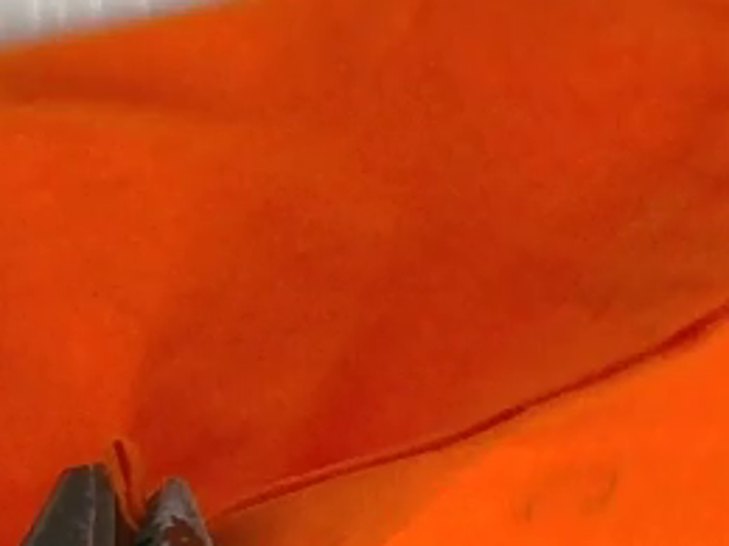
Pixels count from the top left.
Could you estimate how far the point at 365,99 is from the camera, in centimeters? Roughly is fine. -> About 21 centimeters from the camera.
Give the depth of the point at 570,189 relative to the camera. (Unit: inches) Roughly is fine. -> About 9 inches from the camera.
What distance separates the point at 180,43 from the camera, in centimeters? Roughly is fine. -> It's 20 centimeters away.
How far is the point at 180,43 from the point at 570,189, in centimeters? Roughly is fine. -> About 7 centimeters, straight-line.
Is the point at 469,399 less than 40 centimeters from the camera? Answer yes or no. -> yes
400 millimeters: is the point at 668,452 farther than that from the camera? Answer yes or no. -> no
